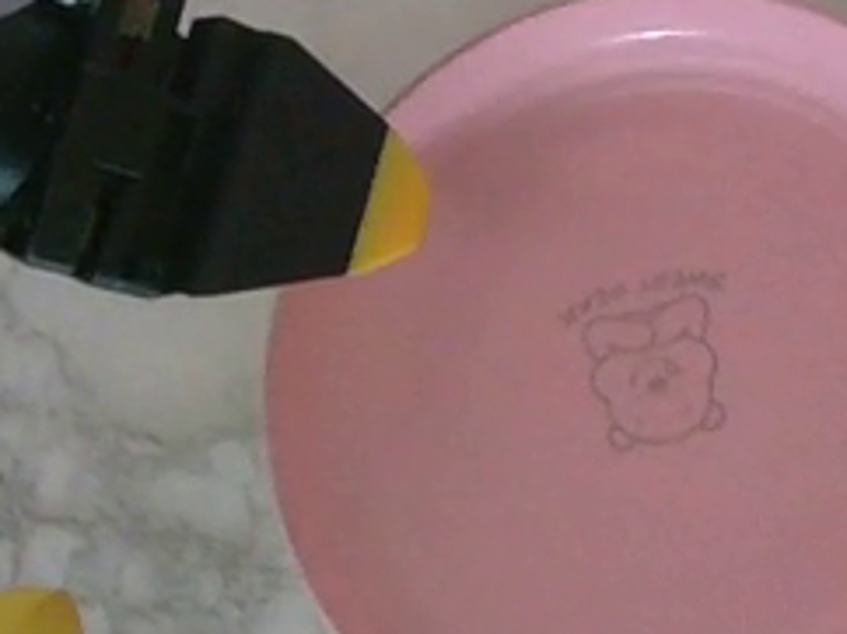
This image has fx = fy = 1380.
(1) will need to grip the small bear drawing located at (652, 359), how wide is it
Answer in centimetres. No need to be exact.
Solution: 3
(2) I'd like the distance from the camera to the pink plate located at (673, 471). Answer in centimetres. No need to be exact.
Solution: 34
(3) Depth to the small bear drawing located at (652, 359), please. Answer in centimetres. No need to be exact.
Solution: 36
